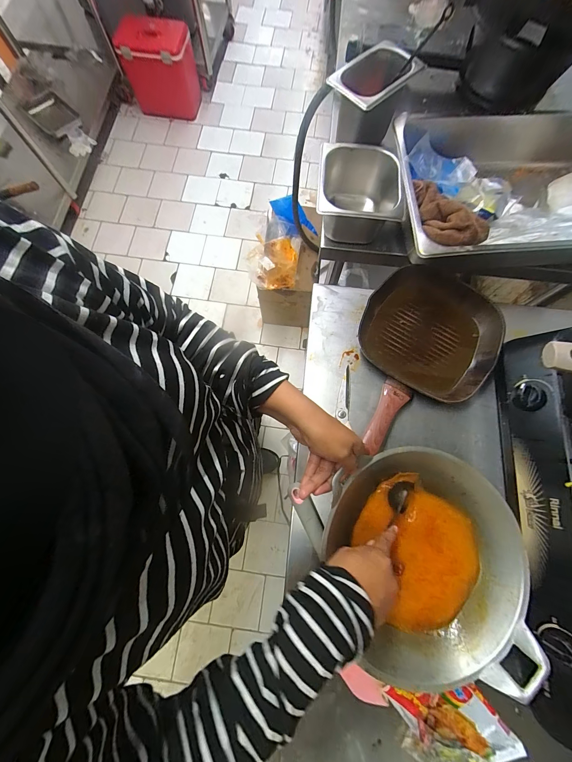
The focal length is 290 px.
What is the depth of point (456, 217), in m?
0.50
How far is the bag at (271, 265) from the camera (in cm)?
119.4
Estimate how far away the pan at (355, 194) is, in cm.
58.6
